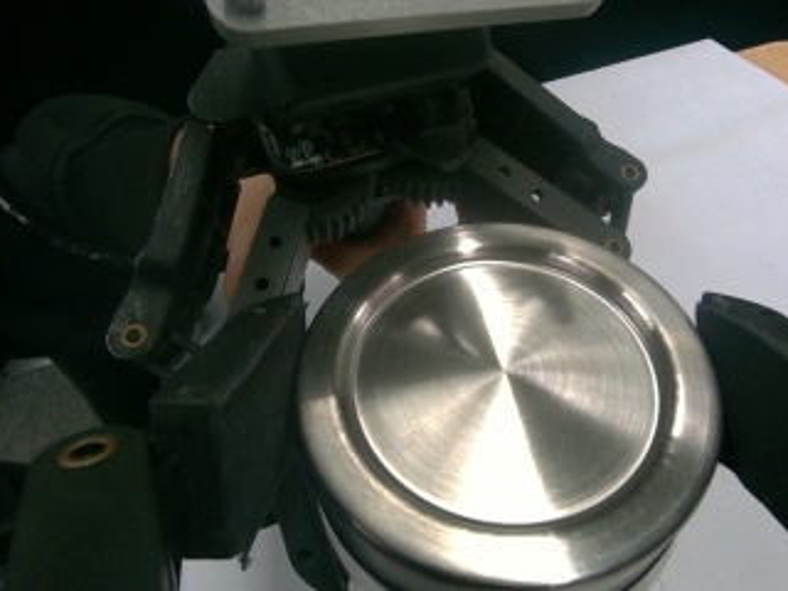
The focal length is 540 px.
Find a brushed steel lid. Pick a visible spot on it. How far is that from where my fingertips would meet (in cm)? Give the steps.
Where the fingertips would meet: at (494, 326), depth ≈ 11.2 cm
Brushed steel lid: at (510, 370), depth ≈ 8.5 cm
Forward = object depth - fingertip depth = 8.5 - 11.2 = -2.7 cm
Right of the fingertips ≈ 0.1 cm
Down from the fingertips ≈ 0.5 cm
Distance = sqrt(forward^2 + right^2 + down^2) = sqrt((-2.7)^2 + 0.1^2 + 0.5^2) = 2.7 cm
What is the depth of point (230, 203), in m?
0.16
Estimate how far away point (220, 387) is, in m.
0.06
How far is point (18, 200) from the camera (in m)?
0.21
